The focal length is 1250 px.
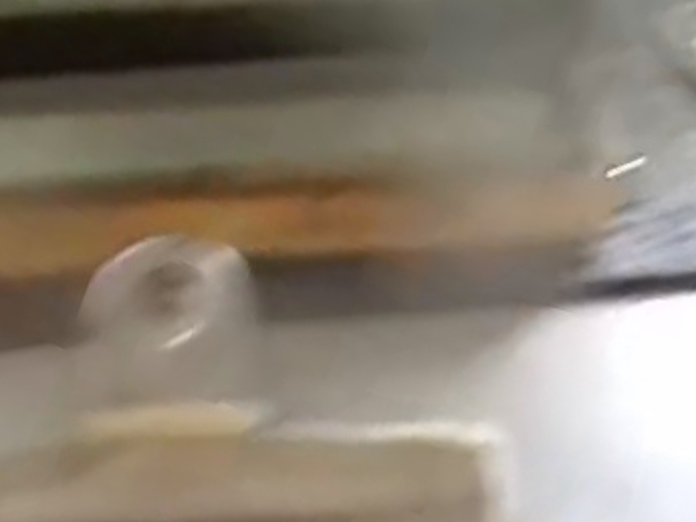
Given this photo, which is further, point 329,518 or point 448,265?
point 448,265

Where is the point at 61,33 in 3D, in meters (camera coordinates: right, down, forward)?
(-0.114, -0.091, 0.497)

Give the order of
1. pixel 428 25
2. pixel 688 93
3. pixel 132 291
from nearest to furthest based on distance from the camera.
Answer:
1. pixel 132 291
2. pixel 428 25
3. pixel 688 93

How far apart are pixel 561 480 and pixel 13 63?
10.63 inches

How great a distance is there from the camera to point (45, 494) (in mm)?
444

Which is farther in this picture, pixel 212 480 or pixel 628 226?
pixel 628 226

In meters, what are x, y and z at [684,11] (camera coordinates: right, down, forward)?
(0.158, -0.118, 0.594)

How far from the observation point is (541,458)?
481mm

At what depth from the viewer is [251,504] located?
1.473ft

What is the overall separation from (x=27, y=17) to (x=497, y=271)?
0.703 ft

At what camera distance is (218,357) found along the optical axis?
450mm

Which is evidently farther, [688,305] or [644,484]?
[688,305]

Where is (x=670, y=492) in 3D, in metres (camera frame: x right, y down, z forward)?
(0.120, 0.087, 0.473)

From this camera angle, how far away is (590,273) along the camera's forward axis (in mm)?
512

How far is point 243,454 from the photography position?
1.466 ft

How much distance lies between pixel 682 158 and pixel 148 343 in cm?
25.9

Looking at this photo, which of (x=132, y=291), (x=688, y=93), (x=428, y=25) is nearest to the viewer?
(x=132, y=291)

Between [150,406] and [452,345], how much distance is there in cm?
13.3

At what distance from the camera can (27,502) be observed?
44.4 cm

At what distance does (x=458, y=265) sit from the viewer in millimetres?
517

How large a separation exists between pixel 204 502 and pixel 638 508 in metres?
0.16

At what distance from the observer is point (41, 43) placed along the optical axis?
0.50 meters

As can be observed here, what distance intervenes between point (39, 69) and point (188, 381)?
15.1 cm
